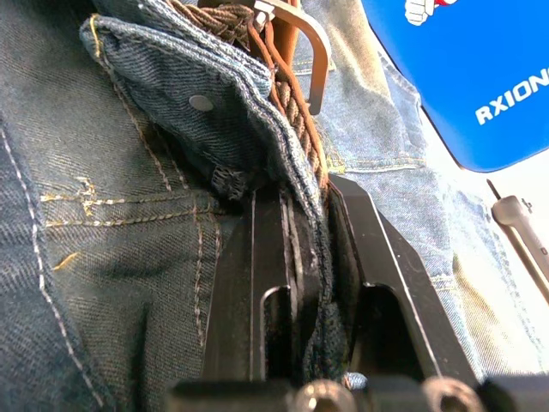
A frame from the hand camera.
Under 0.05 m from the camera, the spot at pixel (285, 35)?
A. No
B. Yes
A
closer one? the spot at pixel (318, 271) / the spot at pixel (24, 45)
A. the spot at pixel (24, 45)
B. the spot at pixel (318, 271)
B
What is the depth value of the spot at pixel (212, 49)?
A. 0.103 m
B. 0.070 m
B
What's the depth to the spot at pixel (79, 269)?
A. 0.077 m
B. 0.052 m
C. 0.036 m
A
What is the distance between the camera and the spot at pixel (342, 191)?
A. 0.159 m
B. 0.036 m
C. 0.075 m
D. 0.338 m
C
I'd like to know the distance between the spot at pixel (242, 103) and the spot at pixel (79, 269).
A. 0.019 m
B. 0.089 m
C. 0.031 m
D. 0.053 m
D
